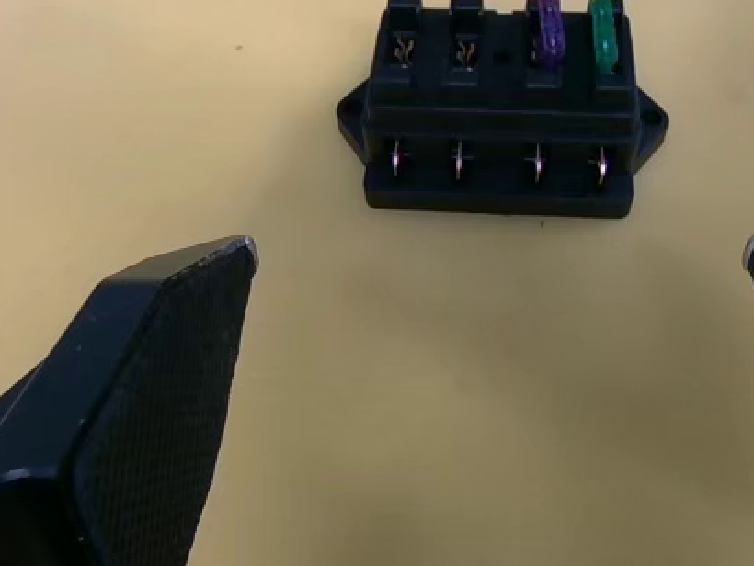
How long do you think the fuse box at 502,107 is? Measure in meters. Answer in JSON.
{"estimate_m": 0.082}
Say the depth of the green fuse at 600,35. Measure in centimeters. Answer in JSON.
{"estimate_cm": 16.2}
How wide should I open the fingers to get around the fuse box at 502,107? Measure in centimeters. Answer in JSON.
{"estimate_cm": 4.9}
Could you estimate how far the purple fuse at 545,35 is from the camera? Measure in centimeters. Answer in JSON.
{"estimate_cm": 16.1}
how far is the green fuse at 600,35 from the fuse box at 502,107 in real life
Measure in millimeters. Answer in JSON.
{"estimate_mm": 27}
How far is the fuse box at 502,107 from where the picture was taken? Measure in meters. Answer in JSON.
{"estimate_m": 0.161}
